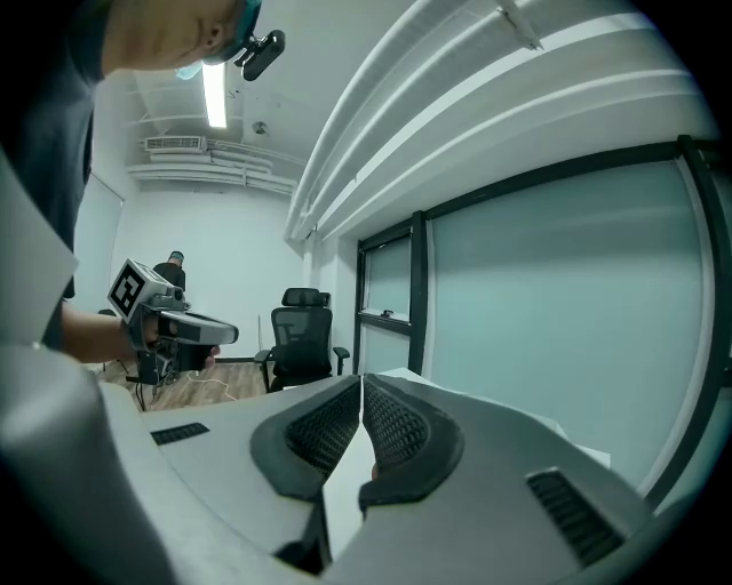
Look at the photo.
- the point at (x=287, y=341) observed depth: 1.34 m
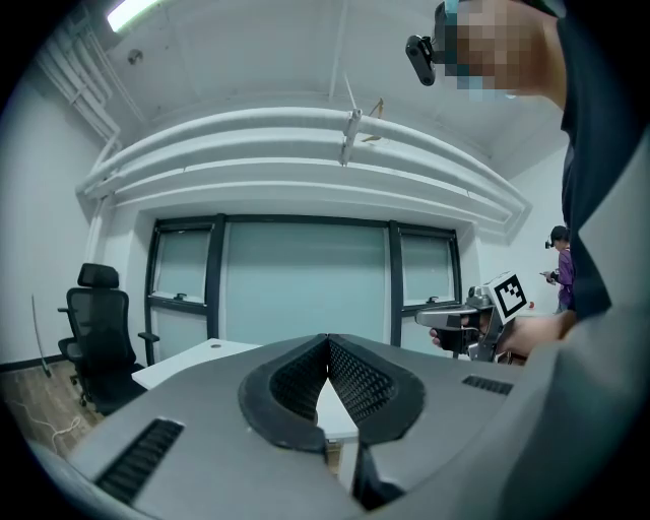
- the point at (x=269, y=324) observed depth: 1.28 m
